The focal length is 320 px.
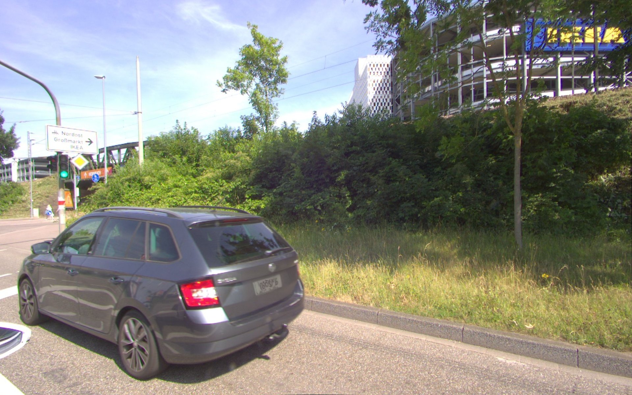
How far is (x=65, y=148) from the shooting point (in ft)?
37.1

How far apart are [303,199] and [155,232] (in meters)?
8.20

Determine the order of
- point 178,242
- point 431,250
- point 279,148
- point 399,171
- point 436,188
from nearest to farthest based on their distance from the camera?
point 178,242 → point 431,250 → point 436,188 → point 399,171 → point 279,148

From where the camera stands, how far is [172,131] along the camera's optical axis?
26.3 meters

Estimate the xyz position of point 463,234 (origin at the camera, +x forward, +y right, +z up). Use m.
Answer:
(9.18, 4.17, -0.85)

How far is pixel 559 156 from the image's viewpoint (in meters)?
10.4

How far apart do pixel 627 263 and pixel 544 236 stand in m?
2.28

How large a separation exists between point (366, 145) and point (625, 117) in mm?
10897

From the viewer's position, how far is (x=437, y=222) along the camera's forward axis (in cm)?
969

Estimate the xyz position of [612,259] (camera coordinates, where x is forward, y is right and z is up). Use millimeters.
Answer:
(6371, 5840, -1058)

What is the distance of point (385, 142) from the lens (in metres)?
12.5

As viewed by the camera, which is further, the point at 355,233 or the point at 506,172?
the point at 506,172

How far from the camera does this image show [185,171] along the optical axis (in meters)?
19.9

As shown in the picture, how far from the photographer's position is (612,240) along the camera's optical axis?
313 inches

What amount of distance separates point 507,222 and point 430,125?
4.26 m

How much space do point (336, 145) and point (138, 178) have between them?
11892mm

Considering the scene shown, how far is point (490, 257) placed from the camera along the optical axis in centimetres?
701

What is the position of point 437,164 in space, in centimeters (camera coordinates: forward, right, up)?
(1201, 450, 138)

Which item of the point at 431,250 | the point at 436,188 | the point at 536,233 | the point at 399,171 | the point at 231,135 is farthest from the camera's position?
the point at 231,135

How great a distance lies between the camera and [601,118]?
37.8ft

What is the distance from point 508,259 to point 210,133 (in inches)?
829

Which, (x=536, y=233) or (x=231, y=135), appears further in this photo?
(x=231, y=135)

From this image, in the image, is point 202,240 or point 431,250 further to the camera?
point 431,250
